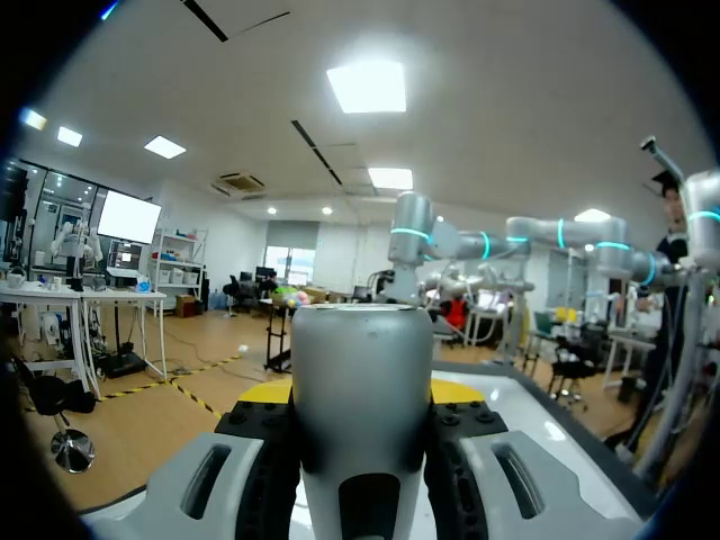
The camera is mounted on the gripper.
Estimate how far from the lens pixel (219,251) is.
About 4.57 m
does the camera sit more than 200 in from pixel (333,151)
No
